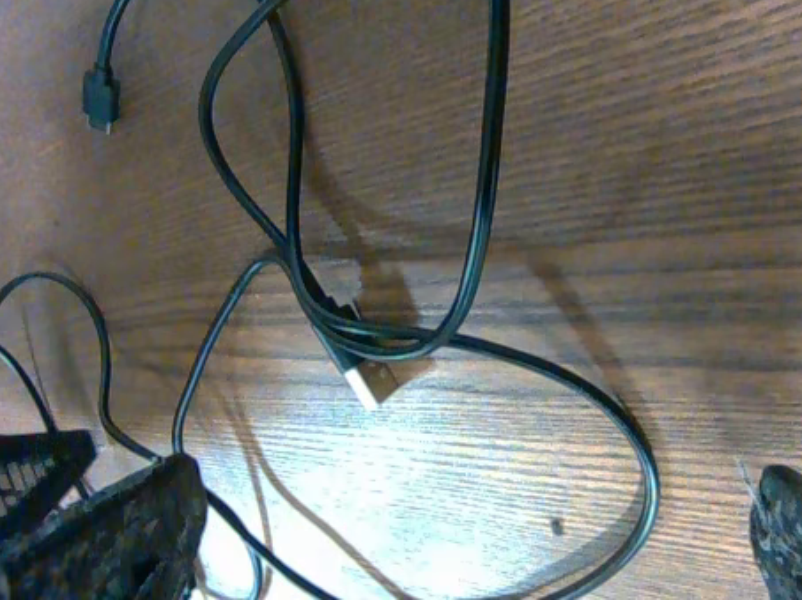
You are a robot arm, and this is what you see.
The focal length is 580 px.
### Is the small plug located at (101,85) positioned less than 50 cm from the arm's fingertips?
yes

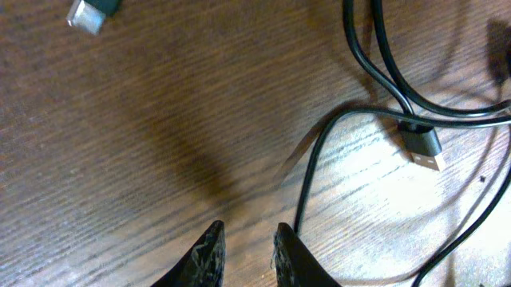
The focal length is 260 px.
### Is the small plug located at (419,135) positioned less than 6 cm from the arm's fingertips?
no

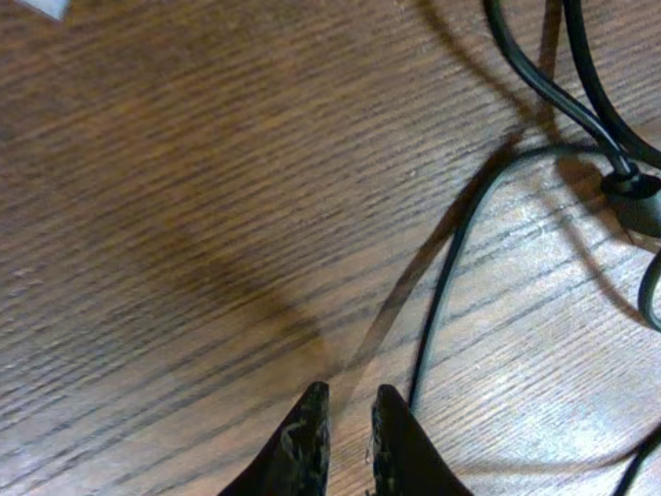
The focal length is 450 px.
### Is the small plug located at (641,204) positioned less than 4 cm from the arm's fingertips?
no

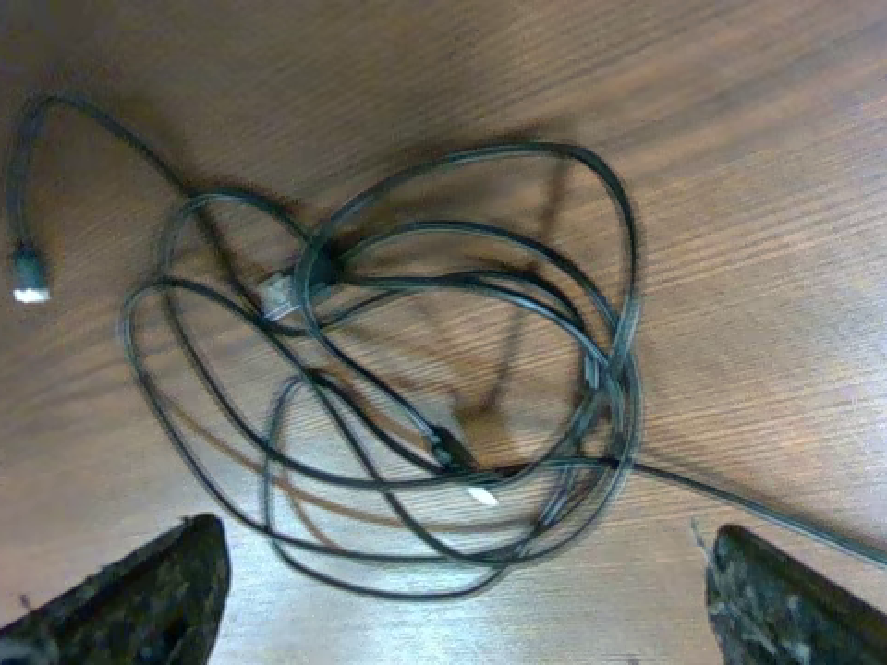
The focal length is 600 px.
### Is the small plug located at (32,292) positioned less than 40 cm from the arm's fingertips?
yes

